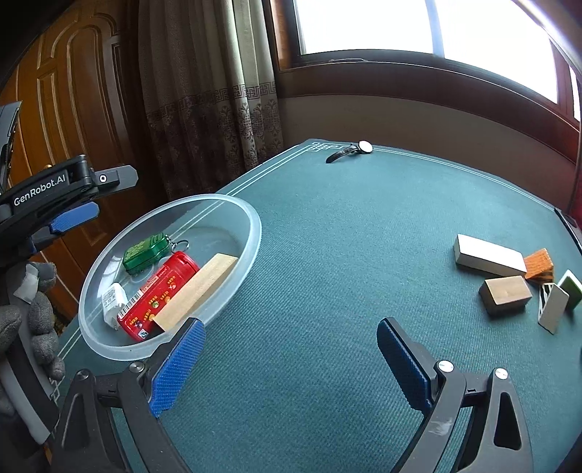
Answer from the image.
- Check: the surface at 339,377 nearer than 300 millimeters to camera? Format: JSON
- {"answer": true}
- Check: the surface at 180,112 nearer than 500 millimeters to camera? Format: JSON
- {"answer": false}
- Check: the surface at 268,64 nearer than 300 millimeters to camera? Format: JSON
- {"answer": false}
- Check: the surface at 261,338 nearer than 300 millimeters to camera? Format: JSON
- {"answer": true}
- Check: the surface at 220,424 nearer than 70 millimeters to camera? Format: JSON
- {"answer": false}
